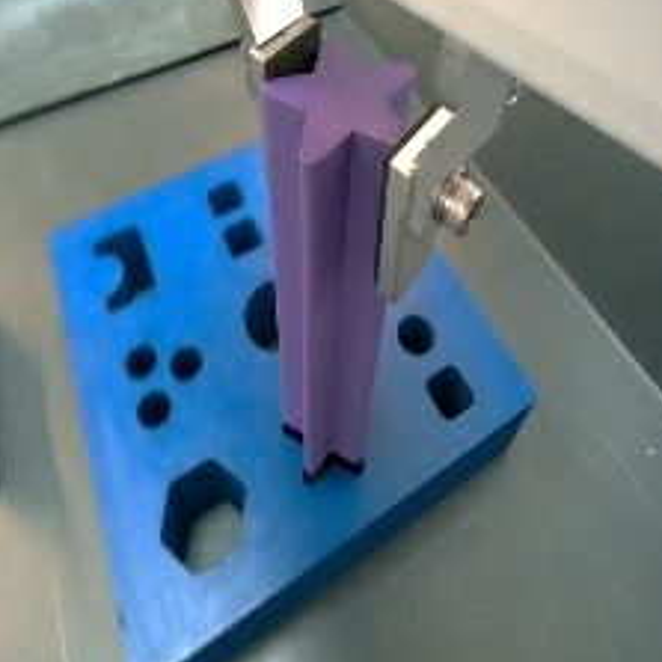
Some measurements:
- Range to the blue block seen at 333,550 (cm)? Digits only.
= 22.2
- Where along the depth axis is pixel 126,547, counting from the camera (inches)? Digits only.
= 8.5
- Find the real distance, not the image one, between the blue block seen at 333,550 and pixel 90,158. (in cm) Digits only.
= 34.8
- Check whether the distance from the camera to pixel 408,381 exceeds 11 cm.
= yes
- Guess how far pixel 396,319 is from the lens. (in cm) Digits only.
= 28.1
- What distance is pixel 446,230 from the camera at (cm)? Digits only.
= 38.3
